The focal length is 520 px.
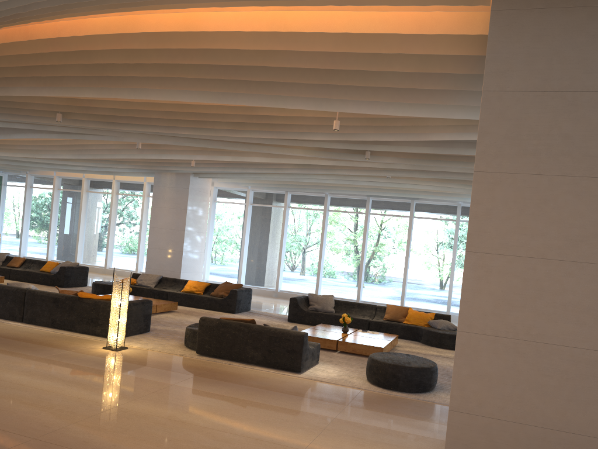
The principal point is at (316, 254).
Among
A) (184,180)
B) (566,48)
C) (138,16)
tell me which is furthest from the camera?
(184,180)

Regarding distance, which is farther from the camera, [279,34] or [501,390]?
[279,34]

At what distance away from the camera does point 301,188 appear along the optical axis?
54.2 ft

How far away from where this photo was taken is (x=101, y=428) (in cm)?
459

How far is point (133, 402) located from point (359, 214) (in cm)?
1191

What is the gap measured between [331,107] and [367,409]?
3684mm

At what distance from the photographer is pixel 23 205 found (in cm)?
2071

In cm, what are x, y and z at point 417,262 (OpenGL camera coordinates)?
(308, -24, -1589)

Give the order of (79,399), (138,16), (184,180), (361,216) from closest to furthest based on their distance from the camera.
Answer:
(79,399) < (138,16) < (184,180) < (361,216)

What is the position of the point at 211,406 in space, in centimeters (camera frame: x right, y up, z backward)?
(-111, -161, -548)

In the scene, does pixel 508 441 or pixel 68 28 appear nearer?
pixel 508 441

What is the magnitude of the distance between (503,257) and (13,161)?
17.8m

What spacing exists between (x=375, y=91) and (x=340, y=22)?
46.7 inches

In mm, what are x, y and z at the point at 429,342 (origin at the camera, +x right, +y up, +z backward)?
(2289, -1796, -10527)

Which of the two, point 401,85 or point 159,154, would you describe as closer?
point 401,85

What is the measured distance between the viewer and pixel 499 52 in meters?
3.99

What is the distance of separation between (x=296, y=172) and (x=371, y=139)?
4520mm

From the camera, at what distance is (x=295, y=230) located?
17.1 meters

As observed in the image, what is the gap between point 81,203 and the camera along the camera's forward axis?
19.6 meters

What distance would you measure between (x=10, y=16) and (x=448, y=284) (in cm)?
1298

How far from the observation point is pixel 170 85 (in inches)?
258

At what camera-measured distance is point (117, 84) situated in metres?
6.71

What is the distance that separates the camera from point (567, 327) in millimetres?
3813
